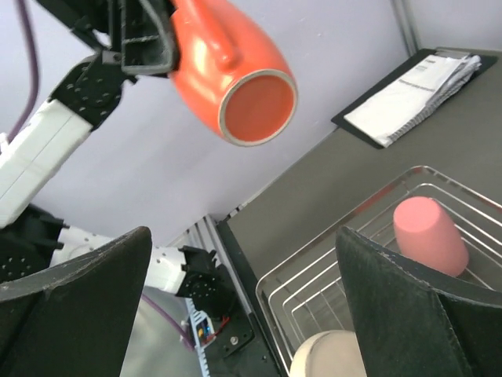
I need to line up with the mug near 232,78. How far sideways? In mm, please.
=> left by 7 mm
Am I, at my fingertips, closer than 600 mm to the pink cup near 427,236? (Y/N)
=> Y
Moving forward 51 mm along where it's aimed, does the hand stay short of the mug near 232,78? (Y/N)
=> Y
